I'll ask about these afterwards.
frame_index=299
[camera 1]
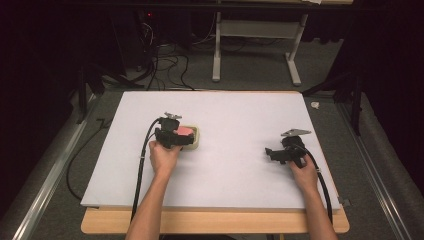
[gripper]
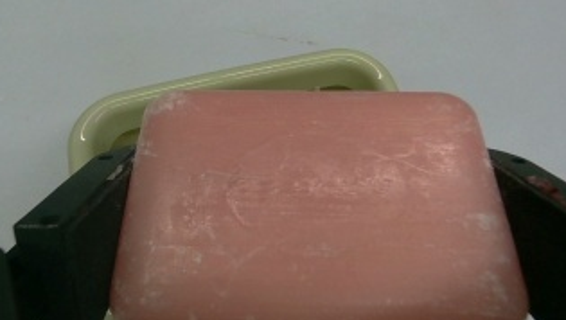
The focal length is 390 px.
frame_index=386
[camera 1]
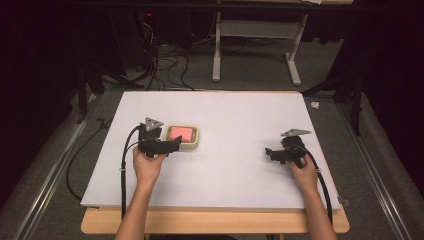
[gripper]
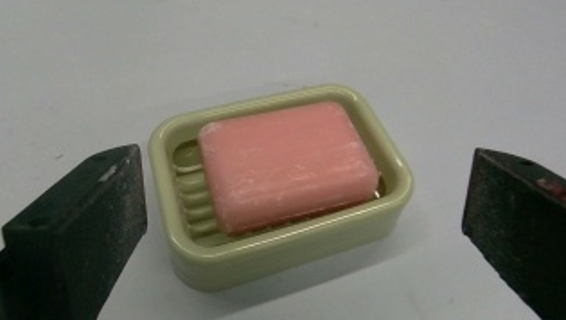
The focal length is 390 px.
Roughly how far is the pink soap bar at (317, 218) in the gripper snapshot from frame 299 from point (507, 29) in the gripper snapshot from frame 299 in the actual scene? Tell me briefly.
About 7.6 inches.
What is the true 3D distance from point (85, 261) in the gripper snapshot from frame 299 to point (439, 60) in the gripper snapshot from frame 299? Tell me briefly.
I'd say 7.3 inches.
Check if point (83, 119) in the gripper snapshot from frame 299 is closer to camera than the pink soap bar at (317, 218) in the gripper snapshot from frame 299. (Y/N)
N
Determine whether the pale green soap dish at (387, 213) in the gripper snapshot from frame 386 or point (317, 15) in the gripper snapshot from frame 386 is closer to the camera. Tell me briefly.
the pale green soap dish at (387, 213) in the gripper snapshot from frame 386
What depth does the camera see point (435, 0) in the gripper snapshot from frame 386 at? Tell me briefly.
That's 13.5 inches.
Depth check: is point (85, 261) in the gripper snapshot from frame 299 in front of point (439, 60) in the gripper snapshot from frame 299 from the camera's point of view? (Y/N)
Y
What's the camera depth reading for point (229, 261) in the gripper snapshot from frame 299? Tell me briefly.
2.7 inches.
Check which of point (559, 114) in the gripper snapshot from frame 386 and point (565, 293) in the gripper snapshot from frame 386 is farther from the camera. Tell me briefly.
Point (559, 114) in the gripper snapshot from frame 386 is the more distant one.
